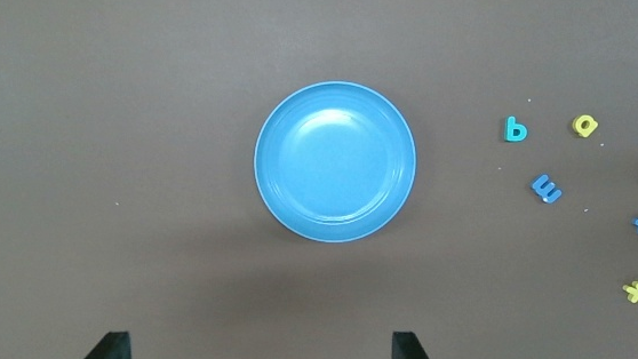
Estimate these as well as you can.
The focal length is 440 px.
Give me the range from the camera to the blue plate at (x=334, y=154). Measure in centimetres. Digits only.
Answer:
55.6
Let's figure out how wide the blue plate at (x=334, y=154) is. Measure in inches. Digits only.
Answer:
7.8
